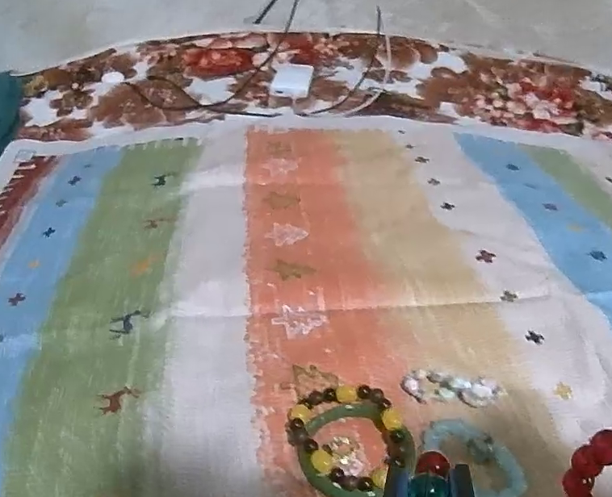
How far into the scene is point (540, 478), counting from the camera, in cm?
I'd estimate 27.0 centimetres.
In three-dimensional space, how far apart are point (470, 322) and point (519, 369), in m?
~0.062 metres
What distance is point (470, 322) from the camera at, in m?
Depth: 0.400 metres.
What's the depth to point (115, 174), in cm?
The depth is 63.1 centimetres.
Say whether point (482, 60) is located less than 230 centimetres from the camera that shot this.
yep
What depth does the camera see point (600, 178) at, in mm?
703 millimetres or so.
